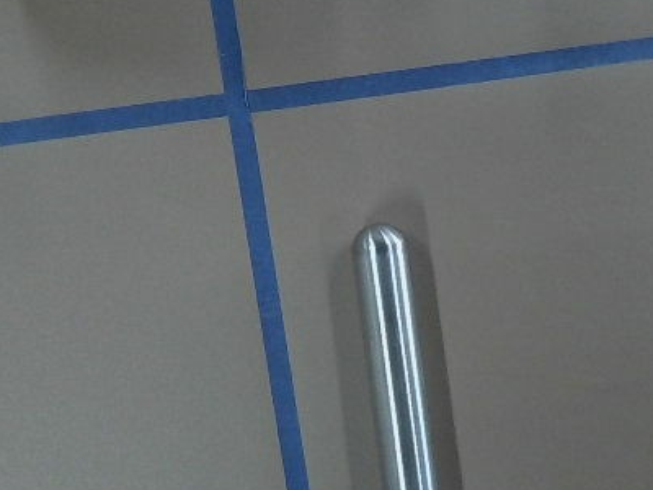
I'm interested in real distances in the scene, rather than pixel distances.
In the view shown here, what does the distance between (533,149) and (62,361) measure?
0.22m

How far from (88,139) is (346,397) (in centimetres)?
15.7

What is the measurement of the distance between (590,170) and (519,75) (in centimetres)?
5.3

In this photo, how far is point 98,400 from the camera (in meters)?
0.34

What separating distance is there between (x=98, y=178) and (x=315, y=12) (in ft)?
0.38

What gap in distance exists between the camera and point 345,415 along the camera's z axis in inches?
13.42

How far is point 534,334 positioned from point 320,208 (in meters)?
0.11

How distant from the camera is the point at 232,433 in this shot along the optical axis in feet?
1.12

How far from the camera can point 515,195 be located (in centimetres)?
33.3

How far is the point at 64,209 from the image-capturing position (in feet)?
1.08

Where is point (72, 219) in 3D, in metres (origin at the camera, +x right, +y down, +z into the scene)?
(-0.107, -0.011, 0.331)

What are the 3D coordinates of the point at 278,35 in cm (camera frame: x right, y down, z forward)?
(-2.0, -9.0, 32.5)

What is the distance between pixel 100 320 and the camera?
1.100 feet

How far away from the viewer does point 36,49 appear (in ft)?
1.06

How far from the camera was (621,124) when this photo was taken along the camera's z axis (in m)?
0.33

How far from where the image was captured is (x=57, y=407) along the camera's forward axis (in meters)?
0.34

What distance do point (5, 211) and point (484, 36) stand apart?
0.712 feet

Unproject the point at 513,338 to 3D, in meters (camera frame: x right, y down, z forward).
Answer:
(0.084, 0.043, 0.339)
